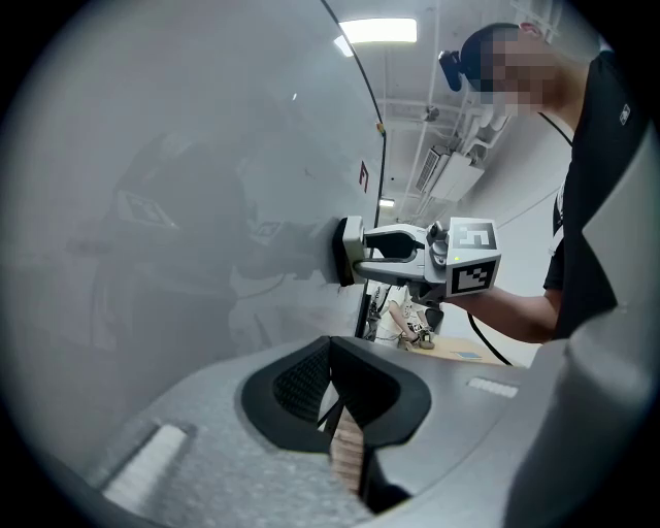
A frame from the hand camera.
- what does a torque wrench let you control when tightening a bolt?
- how much torque is applied
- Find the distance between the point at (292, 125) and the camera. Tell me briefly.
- Somewhere near 13.0 centimetres.
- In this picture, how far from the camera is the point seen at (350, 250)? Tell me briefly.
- That's 20.6 centimetres.
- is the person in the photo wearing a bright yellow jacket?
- no, a dark t-shirt
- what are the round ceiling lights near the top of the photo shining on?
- the bright ceiling light at the top is rectangular, not round
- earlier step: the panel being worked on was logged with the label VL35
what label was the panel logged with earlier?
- VL35
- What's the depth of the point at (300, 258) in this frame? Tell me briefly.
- Roughly 16.8 centimetres.
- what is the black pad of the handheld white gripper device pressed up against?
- the big shiny grey panel
